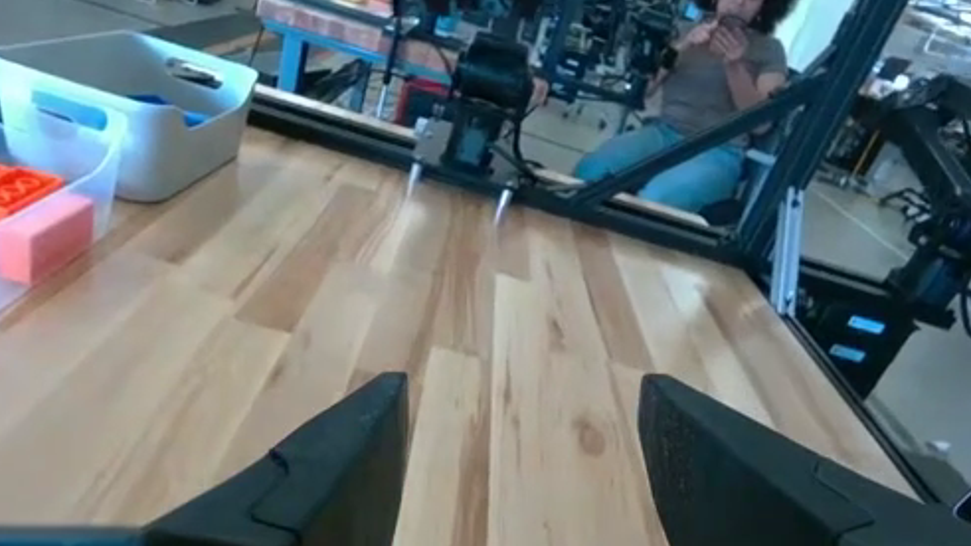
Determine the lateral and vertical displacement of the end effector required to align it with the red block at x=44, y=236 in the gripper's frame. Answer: Left by 25.9 cm and down by 3.7 cm.
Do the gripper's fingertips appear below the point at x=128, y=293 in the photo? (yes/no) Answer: Yes.
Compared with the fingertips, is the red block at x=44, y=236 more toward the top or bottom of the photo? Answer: Top.
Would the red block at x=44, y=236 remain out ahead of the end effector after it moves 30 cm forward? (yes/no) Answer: No.
